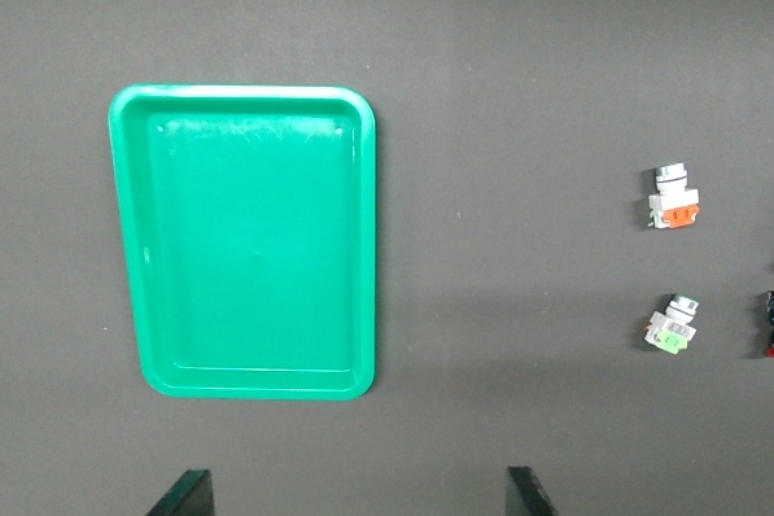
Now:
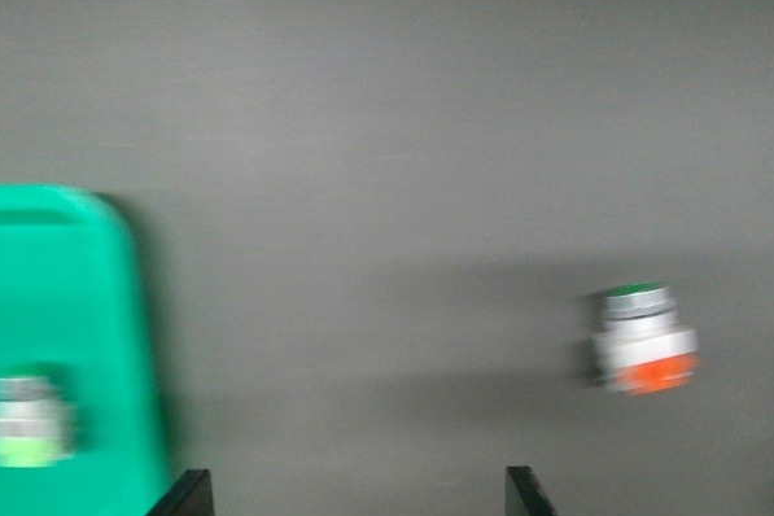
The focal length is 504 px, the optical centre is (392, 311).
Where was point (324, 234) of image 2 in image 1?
[487, 126]
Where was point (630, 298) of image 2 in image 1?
[669, 169]
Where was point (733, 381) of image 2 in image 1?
[727, 230]
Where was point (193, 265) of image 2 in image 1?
[405, 143]
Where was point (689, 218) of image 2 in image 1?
[706, 123]
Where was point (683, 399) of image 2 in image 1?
[696, 241]
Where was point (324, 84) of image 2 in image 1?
[497, 34]
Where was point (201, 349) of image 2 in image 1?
[403, 198]
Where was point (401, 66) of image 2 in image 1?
[543, 25]
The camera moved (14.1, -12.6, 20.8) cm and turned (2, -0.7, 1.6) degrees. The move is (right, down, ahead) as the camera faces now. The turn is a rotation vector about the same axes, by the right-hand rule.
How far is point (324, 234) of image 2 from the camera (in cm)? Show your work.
Same point in image 1: (487, 126)
Lens distortion: small
With the camera's turn undone = (487, 126) rotated by (-2, 0.7, -1.6) degrees = (487, 143)
Disparity in x = 487 - 324 = 163 px
Pixels from centre = 487 - 392 = 95 px
Depth = (focal length · move right - pixels from centre · move ahead) / disparity = (504 · 14.1 - 95 · 20.8) / 163 = (7106.4 - 1976) / 163 = 5130.4 / 163 = 31.5 cm
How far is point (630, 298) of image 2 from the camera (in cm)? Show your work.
Same point in image 1: (669, 169)
Lens distortion: small
With the camera's turn undone = (669, 169) rotated by (-2, 0.7, -1.6) degrees = (671, 179)
Disparity in y = 179 - 298 = -119 px
Pixels from centre = 179 - 311 = -132 px
Depth = (focal length · move down - pixels from centre · move ahead) / disparity = (504 · (-12.6) - (-132) · 20.8) / (-119) = (-6350.4 - (-2745.6)) / (-119) = -3604.8 / (-119) = 30.3 cm
